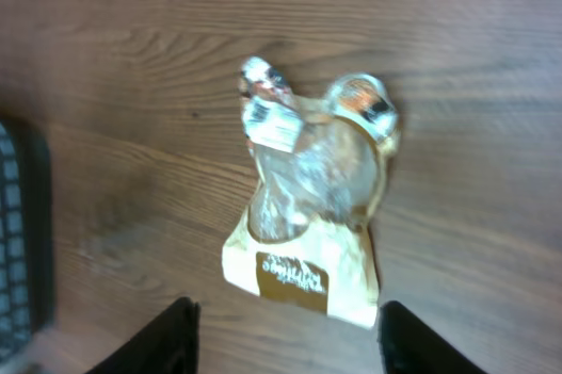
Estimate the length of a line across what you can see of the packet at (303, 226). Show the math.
True span: about 18.5 cm
Edges: (294, 304), (320, 98)
Apparent span = sqrt((320 - 294)^2 + (304 - 98)^2) = 208 px
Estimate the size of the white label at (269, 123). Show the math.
True span: about 5.0 cm
Edges: (243, 116), (300, 132)
Apparent span = sqrt((300 - 243)^2 + (132 - 116)^2) = 59 px
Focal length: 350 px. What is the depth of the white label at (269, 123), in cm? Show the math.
Depth = focal length * true span / apparent span = 350 * 5.0 / 59 = 29.7 cm
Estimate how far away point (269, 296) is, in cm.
33.2
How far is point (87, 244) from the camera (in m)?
0.471
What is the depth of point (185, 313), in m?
0.083
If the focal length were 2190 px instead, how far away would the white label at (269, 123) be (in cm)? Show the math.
Depth = focal length * true span / apparent span = 2190 * 5.0 / 59 = 185.6 cm
